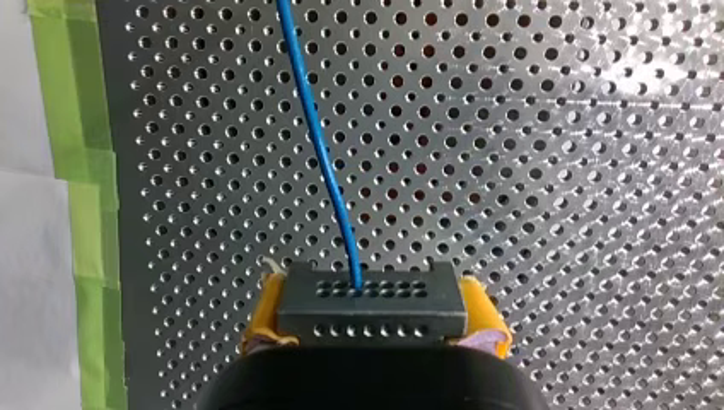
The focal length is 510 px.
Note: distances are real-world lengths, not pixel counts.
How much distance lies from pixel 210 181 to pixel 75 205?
4.44 inches

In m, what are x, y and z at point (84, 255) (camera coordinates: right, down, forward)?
(-0.228, 0.029, 0.422)

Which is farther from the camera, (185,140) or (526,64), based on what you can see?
(185,140)

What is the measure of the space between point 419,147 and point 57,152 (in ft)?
0.911

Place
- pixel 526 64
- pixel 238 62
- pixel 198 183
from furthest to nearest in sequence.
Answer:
pixel 198 183 → pixel 238 62 → pixel 526 64

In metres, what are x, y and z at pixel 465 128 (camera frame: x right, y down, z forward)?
(0.072, -0.064, 0.364)

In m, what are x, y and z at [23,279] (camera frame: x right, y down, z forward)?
(-0.291, 0.051, 0.440)

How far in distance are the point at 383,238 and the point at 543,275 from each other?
0.123 m

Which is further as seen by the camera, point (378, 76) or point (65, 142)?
point (65, 142)

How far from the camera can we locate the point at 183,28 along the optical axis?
0.361 m

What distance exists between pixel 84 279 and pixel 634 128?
0.436 meters

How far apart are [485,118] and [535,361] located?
19.4 centimetres

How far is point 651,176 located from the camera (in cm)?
35.8

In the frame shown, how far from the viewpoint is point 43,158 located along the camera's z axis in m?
0.401

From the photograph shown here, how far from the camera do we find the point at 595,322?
0.391m

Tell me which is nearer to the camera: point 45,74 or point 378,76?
point 378,76

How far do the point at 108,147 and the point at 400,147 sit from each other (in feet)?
0.727

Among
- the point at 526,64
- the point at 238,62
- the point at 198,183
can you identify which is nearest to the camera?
the point at 526,64

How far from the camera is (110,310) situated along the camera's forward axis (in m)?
0.434

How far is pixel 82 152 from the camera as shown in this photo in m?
0.396

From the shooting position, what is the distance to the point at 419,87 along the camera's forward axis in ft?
1.166

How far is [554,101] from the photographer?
0.349 meters

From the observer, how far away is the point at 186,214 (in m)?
0.401
